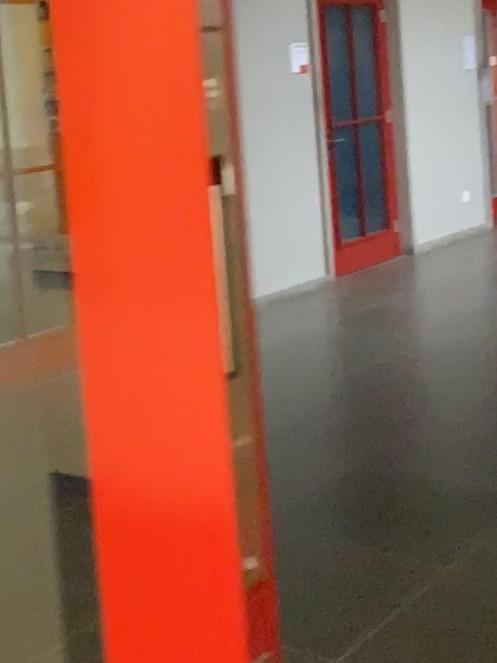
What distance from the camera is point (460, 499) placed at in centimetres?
424

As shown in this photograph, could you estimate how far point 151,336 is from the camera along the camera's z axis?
1.89ft

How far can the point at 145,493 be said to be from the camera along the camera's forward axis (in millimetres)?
594

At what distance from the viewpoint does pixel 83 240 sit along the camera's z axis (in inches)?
23.3

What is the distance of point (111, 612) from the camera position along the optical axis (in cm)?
62

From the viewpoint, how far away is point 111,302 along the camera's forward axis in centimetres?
59

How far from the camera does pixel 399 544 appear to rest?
3.89m

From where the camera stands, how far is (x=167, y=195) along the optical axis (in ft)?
1.79

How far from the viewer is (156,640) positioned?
0.61 meters
